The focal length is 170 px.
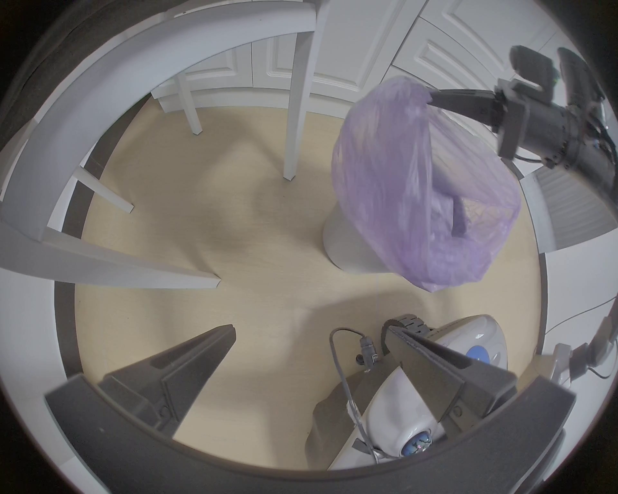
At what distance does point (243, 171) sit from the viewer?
42.2 cm

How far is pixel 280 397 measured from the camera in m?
0.32

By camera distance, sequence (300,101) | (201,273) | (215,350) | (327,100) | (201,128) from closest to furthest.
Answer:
(215,350) → (300,101) → (201,273) → (201,128) → (327,100)

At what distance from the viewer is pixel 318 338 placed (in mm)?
366

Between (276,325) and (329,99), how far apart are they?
717mm

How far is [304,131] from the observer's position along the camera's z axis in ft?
1.62

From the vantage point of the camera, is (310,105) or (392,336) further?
(310,105)

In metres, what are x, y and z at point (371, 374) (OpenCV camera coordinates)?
(0.094, 0.191, 0.204)

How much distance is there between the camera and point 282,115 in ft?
1.62

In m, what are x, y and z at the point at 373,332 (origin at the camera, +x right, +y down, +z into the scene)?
(0.169, 0.221, 0.391)

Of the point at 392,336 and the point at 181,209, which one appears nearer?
the point at 392,336

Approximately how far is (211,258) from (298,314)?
0.797 ft

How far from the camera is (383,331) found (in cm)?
38.1

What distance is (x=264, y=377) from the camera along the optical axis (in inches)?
12.75

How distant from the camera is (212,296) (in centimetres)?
34.3

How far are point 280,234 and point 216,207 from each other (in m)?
0.18

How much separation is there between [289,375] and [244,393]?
12.3 centimetres

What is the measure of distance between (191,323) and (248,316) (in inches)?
5.65

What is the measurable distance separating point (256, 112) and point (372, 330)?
31.07 inches

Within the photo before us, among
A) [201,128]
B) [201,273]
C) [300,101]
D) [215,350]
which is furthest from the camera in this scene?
[201,128]

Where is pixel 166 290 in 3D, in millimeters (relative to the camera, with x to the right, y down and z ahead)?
(-345, 103, 321)

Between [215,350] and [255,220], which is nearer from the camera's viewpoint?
[215,350]

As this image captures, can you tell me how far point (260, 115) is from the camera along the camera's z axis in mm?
480
